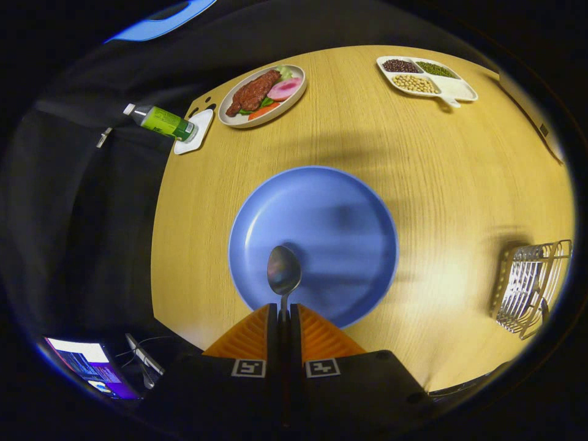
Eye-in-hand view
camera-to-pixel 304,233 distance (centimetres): 23.6
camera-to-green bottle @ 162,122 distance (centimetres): 34.2
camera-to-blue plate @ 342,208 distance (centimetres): 21.9
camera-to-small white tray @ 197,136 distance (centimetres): 42.3
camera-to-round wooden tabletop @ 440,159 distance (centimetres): 18.3
